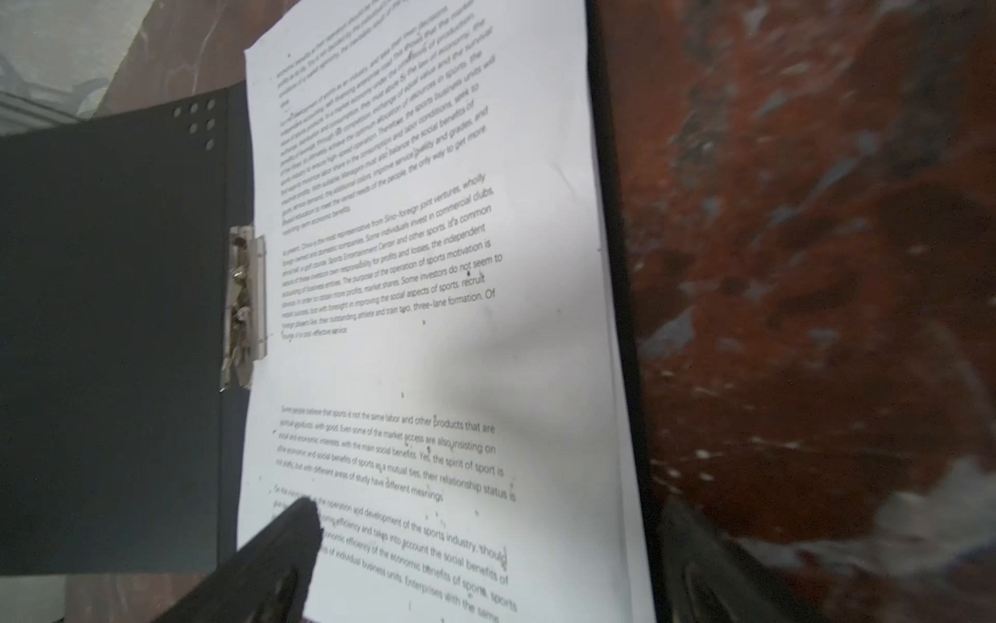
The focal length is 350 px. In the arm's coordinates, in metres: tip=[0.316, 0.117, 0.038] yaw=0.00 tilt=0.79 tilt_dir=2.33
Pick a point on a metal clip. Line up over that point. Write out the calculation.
Metal clip: pixel (245, 302)
Spot straight below the gripper: (523, 484)
Offset right in the image ≈ -0.181 m
Offset up in the image ≈ 0.066 m
Image right, in the arm's axes = (cos(yaw), sin(yaw)) = (cos(0.00), sin(0.00)) = (1.000, 0.000)
Image up, in the arm's axes = (-sin(yaw), cos(yaw)) = (0.000, 1.000)
Move = offset right * image right + offset up * image up = -0.181 * (1.000, 0.000) + 0.066 * (0.000, 1.000) = (-0.181, 0.066) m
Goal = tip + move = (0.316, 0.117) + (-0.181, 0.066) = (0.135, 0.183) m
Distance to move = sqrt((-0.181)^2 + 0.066^2) = 0.193 m
Lined up to begin with (within 0.02 m)? 0.193 >= 0.02, so no
